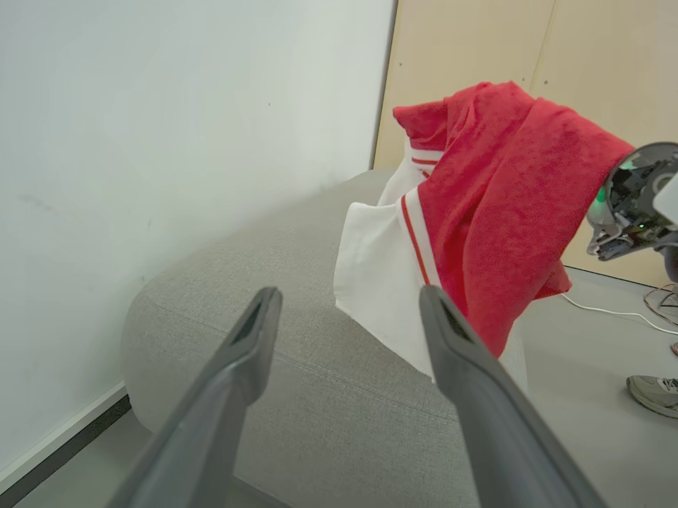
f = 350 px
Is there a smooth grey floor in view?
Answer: yes
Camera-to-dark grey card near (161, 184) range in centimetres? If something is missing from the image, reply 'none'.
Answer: none
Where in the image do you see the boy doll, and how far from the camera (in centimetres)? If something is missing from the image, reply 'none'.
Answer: none
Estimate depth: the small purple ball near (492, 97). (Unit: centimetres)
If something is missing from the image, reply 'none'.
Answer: none
